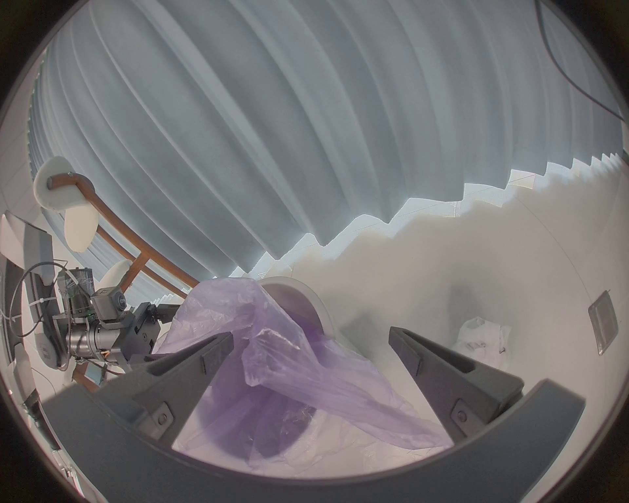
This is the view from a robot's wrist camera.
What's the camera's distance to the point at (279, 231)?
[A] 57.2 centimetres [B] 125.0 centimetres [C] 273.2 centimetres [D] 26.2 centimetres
A
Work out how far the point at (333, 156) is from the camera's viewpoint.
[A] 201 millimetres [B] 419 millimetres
B
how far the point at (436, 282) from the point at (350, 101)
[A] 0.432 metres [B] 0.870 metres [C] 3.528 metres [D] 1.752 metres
A
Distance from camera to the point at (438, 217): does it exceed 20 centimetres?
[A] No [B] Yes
B
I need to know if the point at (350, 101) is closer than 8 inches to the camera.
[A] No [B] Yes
A
